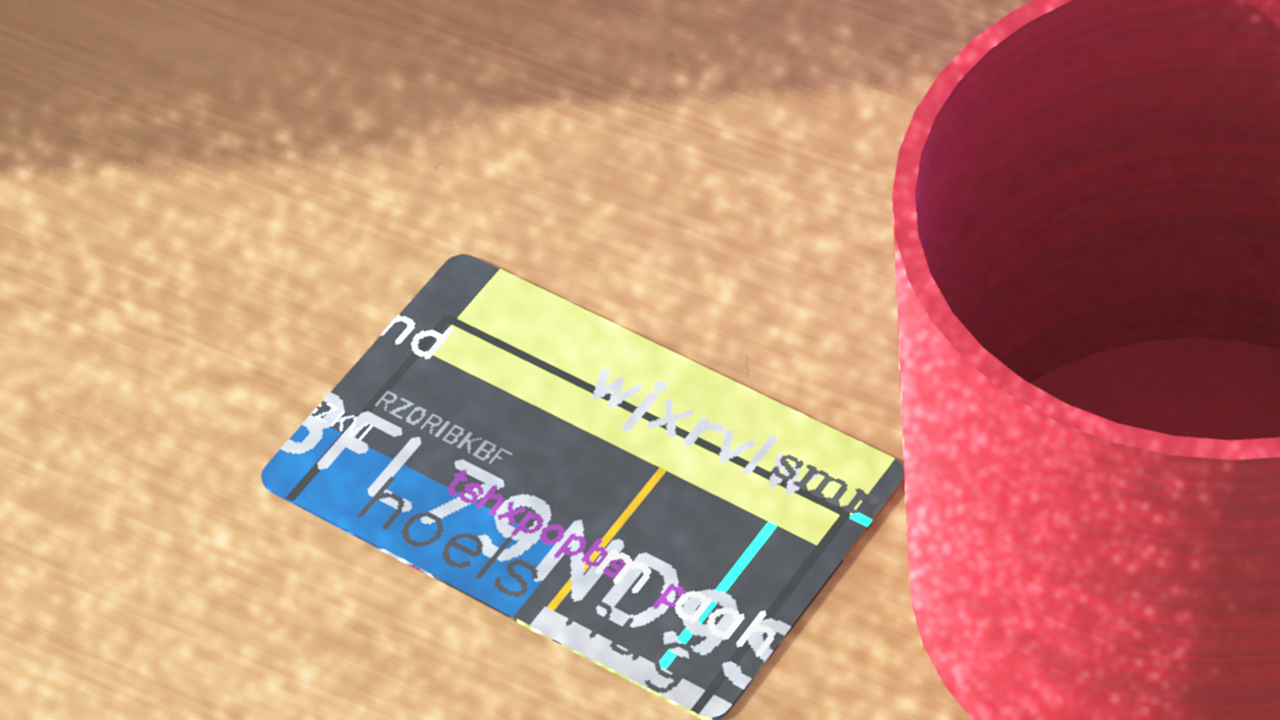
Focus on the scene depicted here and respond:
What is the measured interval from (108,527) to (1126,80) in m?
0.170

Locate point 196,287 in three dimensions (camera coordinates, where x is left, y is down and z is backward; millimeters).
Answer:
(72, -12, -596)

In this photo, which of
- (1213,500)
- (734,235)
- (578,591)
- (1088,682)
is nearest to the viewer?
(1213,500)

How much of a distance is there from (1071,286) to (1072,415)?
0.310ft

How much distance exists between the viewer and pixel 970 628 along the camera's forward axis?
0.515 metres

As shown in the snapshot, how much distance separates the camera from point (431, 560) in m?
0.558

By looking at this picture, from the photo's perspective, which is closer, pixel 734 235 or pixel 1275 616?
pixel 1275 616

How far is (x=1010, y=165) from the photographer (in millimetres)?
522

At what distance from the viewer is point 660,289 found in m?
0.588

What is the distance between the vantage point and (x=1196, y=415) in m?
0.559

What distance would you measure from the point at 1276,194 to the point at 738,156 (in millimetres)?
102

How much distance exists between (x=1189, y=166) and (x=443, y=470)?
0.403 ft

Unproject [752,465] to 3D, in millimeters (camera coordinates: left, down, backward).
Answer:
(-17, 16, -564)

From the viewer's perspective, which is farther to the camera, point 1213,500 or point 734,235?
point 734,235

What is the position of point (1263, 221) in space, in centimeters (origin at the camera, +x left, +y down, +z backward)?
(-9.2, -2.0, -54.4)

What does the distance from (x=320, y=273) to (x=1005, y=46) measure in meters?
0.141

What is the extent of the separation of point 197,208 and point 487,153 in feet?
0.159

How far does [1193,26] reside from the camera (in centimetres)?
51.4

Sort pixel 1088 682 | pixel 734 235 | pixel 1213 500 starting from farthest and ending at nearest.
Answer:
pixel 734 235, pixel 1088 682, pixel 1213 500

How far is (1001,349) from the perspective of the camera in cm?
55.3

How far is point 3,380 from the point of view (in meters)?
0.588

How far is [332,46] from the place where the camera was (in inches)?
24.69
